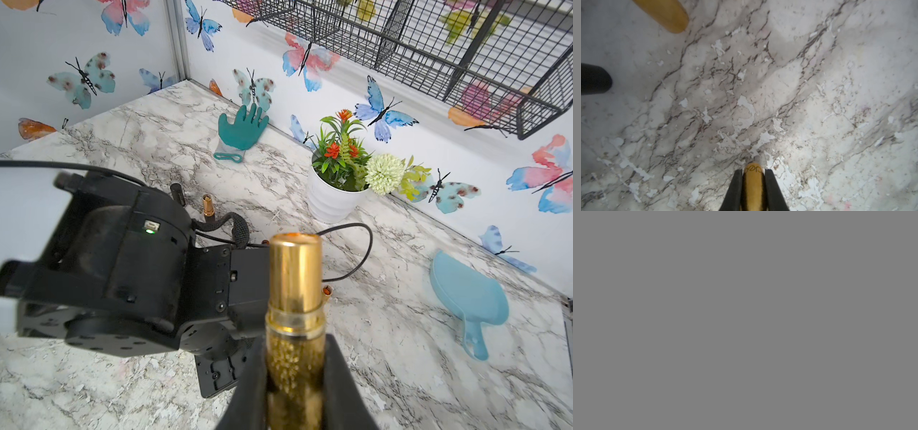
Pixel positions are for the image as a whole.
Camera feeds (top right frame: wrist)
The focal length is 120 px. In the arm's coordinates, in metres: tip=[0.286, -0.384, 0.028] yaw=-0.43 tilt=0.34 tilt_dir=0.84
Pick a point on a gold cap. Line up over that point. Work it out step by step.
Gold cap: pixel (753, 182)
Spot straight below the gripper: (751, 174)
Gap right in the image ≈ 0.000 m
Gap up in the image ≈ 0.007 m (measured parallel to the ground, though from here the point appears below the landing spot)
Image right, in the arm's axes = (cos(yaw), sin(yaw)) = (cos(-0.43), sin(-0.43)) = (0.909, -0.417)
Image up, in the arm's axes = (-sin(yaw), cos(yaw)) = (0.417, 0.909)
Move = gap right × image right + gap up × image up = 0.000 × (0.909, -0.417) + 0.007 × (0.417, 0.909) = (0.003, 0.006) m
New position = tip + move = (0.286, -0.384) + (0.003, 0.006) = (0.289, -0.378) m
Distance to move = √(0.003² + 0.006²) = 0.007 m
Lined up before moving (within 0.02 m)? 0.007 < 0.02, so yes
